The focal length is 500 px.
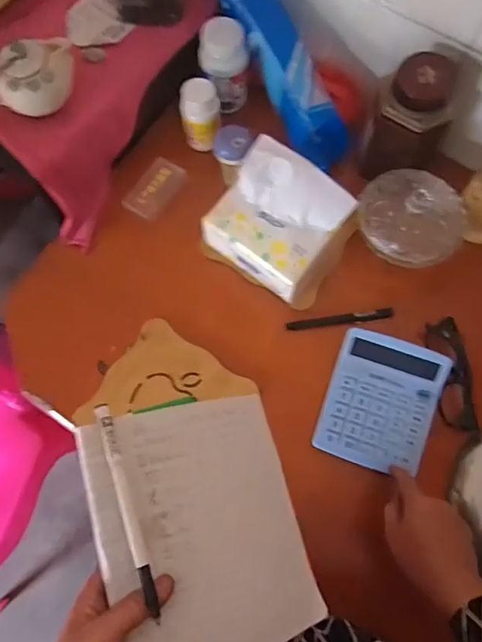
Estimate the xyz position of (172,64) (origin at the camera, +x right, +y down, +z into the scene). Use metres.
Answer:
(-0.090, -0.337, 0.665)

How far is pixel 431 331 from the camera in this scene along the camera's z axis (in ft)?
2.029

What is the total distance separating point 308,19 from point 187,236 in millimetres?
317

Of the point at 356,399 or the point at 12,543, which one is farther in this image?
the point at 12,543

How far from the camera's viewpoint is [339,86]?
67.8cm

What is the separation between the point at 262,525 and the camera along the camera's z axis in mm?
422

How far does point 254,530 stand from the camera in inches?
16.38

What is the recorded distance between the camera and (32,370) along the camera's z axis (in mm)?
697

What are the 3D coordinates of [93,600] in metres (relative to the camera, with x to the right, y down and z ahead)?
(-0.105, 0.200, 0.357)

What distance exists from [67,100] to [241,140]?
0.218 m

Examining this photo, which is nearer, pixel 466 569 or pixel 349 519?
pixel 466 569

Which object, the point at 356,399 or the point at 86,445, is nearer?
the point at 86,445

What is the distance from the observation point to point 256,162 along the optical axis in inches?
21.70

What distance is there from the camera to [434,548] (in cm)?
43.2

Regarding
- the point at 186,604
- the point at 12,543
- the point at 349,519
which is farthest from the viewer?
the point at 12,543

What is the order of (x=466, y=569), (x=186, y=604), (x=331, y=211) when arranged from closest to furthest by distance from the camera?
(x=186, y=604) < (x=466, y=569) < (x=331, y=211)

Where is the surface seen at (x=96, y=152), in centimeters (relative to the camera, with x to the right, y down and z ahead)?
(-18.5, -21.4, 64.4)

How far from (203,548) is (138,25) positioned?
64.0cm

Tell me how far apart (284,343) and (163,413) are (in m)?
0.261

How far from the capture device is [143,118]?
0.677 m

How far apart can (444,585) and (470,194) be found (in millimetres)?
431

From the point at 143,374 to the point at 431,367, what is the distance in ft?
1.114

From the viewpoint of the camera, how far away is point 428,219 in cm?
60.9
